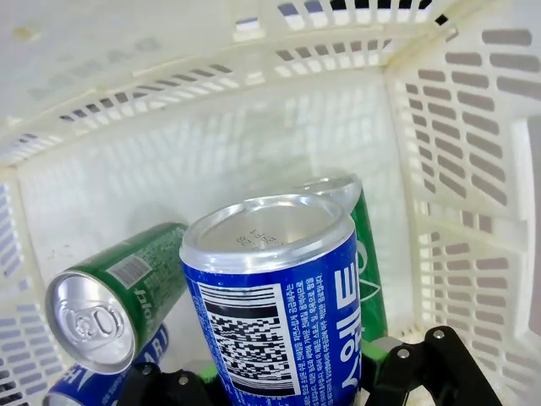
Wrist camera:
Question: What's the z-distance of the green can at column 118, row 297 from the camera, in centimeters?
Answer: About 11.1 cm

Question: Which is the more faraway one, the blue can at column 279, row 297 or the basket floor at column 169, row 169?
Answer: The basket floor

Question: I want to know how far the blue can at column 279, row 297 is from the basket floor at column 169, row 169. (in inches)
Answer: About 7.2 in

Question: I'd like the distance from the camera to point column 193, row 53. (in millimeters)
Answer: About 142 mm

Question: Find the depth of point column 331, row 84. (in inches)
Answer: About 8.9 in

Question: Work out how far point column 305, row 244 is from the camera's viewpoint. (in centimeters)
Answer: About 7.8 cm

